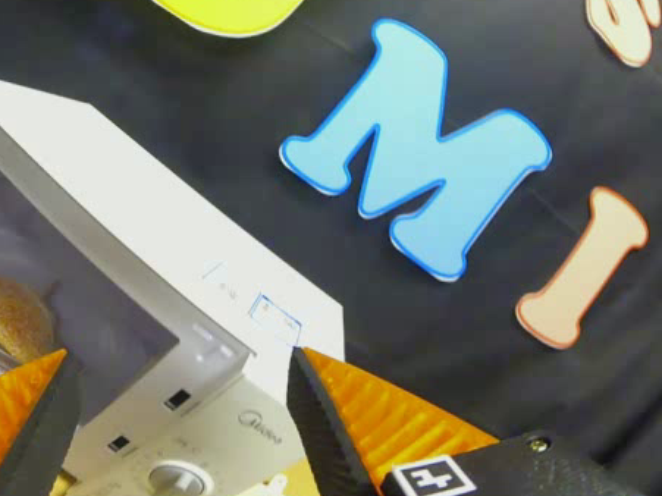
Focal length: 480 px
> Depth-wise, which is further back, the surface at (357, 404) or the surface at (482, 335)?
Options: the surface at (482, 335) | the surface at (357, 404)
the surface at (482, 335)
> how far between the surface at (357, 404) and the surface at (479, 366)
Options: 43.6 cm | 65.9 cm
65.9 cm
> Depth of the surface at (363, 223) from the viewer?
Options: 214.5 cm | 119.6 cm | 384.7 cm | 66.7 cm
66.7 cm
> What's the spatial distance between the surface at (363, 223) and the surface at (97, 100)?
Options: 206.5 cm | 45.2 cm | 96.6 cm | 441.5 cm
45.2 cm
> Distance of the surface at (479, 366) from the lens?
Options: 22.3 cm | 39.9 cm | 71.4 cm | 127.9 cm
71.4 cm
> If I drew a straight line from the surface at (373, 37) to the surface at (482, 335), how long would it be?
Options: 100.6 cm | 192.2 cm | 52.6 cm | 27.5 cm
52.6 cm
